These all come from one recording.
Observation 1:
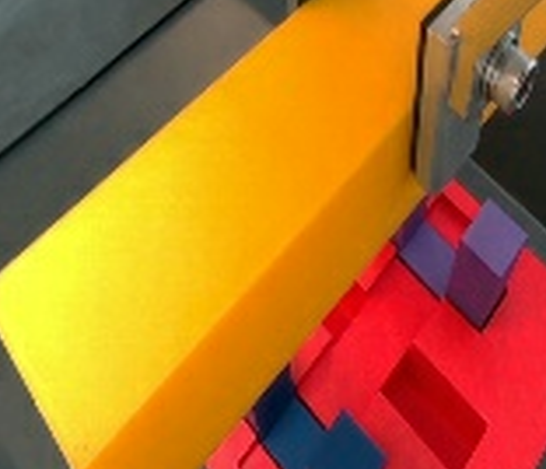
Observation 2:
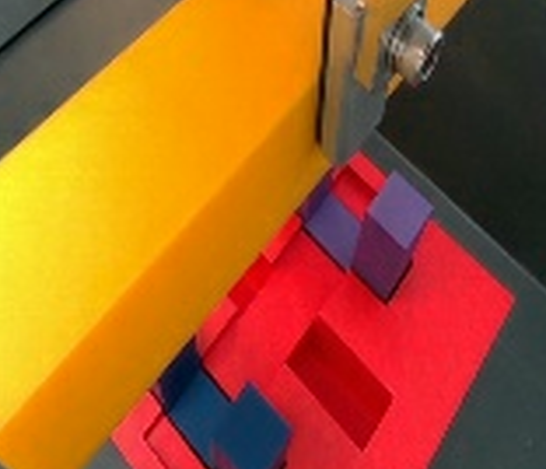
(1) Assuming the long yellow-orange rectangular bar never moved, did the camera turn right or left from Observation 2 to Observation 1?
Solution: Left
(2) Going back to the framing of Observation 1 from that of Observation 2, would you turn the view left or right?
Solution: Left
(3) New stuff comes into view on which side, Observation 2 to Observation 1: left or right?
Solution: Left
